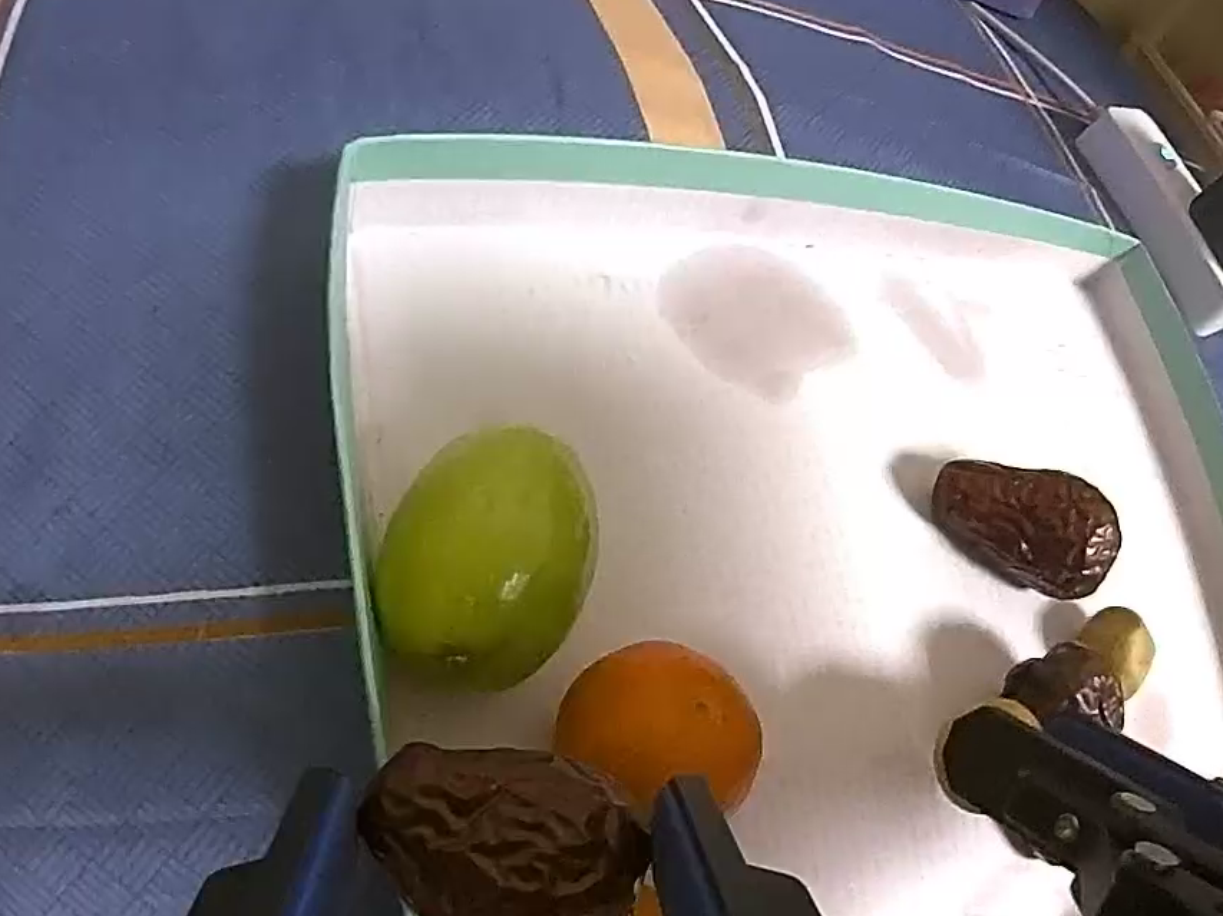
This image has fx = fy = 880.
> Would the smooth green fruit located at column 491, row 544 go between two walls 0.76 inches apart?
no
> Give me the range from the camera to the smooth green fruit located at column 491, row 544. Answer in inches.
approx. 6 inches
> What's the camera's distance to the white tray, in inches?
approx. 9 inches
